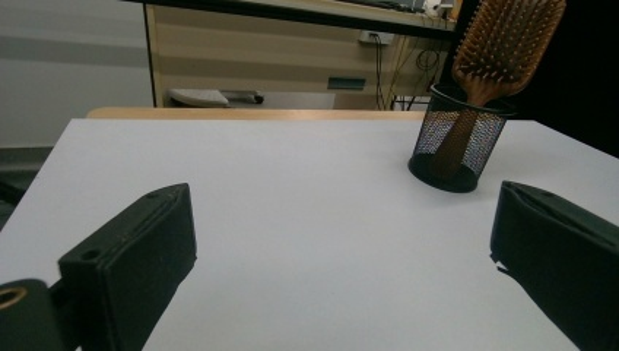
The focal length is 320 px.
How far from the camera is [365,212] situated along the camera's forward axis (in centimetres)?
29.6

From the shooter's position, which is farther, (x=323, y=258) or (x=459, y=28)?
(x=459, y=28)

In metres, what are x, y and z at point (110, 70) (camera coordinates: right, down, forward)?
(-0.762, -0.399, 1.199)

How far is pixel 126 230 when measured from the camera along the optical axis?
2.56 inches

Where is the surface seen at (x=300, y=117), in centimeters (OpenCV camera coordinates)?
(-1.7, -9.6, 52.6)

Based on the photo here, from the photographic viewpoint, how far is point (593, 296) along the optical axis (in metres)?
0.06

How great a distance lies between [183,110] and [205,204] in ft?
0.87

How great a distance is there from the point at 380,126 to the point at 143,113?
1.156 feet

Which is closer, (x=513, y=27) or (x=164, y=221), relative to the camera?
(x=164, y=221)

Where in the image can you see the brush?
(504, 43)

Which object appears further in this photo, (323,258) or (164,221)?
(323,258)

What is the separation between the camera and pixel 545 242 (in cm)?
7.4

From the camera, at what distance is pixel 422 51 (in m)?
1.65

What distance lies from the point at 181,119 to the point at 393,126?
32.3 centimetres

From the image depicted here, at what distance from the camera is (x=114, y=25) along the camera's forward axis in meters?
1.14

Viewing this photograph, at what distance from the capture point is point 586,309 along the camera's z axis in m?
0.07

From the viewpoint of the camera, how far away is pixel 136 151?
329 mm

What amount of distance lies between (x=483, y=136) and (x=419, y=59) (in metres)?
1.51
